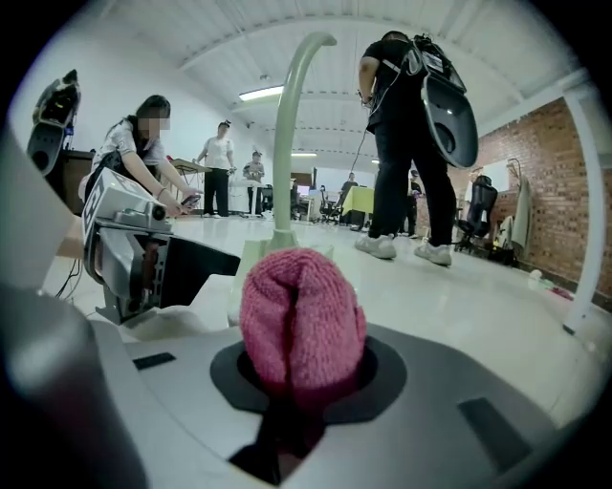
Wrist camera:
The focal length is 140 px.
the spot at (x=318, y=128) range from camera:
3.8 m
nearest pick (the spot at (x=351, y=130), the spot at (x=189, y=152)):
the spot at (x=189, y=152)
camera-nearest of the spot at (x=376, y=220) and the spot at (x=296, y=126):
the spot at (x=376, y=220)
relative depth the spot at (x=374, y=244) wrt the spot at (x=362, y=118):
-2.4 m
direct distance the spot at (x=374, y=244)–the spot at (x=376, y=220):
0.1 m
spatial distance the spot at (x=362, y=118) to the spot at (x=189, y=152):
4.2 m
